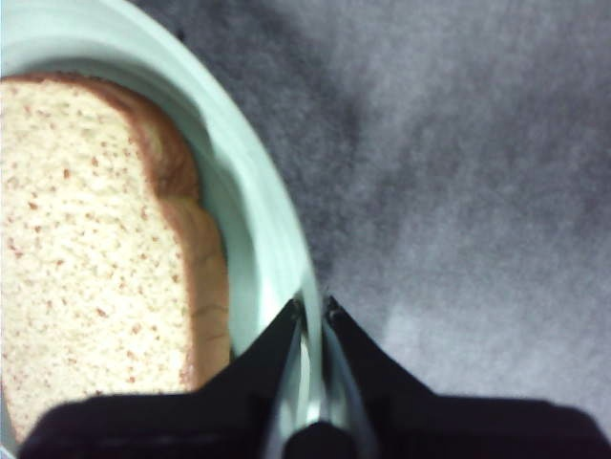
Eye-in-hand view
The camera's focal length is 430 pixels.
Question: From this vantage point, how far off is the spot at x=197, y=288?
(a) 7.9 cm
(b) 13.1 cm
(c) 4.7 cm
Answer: (b) 13.1 cm

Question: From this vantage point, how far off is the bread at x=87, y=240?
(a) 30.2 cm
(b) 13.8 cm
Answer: (b) 13.8 cm

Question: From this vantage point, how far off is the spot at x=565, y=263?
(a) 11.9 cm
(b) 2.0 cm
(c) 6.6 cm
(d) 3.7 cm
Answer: (a) 11.9 cm

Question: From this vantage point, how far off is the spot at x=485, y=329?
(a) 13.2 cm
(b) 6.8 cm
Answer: (a) 13.2 cm

